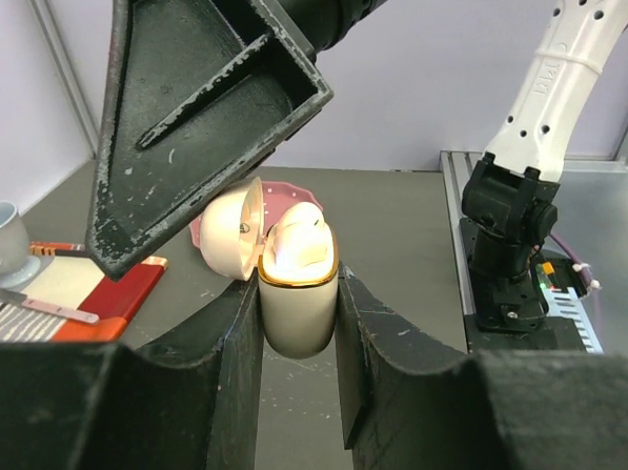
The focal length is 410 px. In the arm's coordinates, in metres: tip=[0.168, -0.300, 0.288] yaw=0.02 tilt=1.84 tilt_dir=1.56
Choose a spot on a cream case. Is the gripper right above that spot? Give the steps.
Cream case: at (295, 259)
Going straight down, the gripper lands at: (299, 273)
Error right in the image ≈ 0.002 m
Error up in the image ≈ -0.028 m (measured in the arm's xy plane; from this camera angle, the point appears above the landing spot)
Image right, in the arm's axes = (cos(yaw), sin(yaw)) = (cos(0.02), sin(0.02)) = (1.000, 0.020)
Image up, in the arm's axes = (-sin(yaw), cos(yaw)) = (-0.020, 1.000)
Move = error right * image right + error up * image up = 0.002 * (1.000, 0.020) + (-0.028) * (-0.020, 1.000) = (0.003, -0.028) m
Target = tip + move = (0.168, -0.300) + (0.003, -0.028) = (0.171, -0.328) m
Distance to move = sqrt(0.003^2 + (-0.028)^2) = 0.028 m
Lined up (within 0.02 m)? 0.028 >= 0.02, so no
